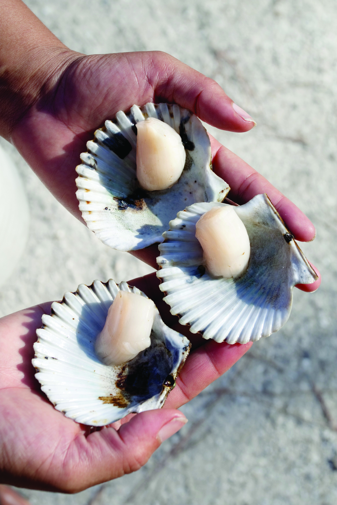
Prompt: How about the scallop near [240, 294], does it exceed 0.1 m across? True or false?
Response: false

